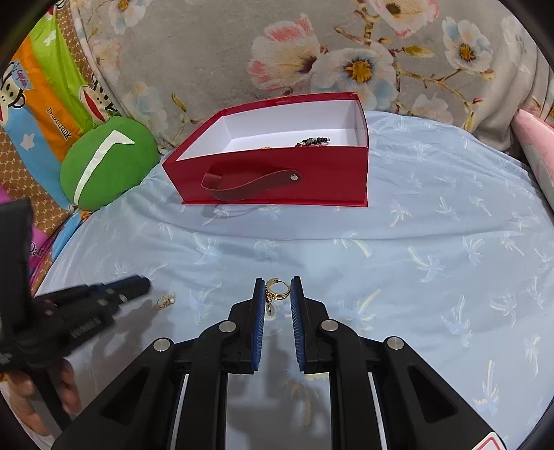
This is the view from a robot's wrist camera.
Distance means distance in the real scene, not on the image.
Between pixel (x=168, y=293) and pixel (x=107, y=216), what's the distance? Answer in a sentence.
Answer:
It comes to 0.399 meters.
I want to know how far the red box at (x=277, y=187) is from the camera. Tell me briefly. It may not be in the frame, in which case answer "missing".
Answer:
Close to 0.295 meters.
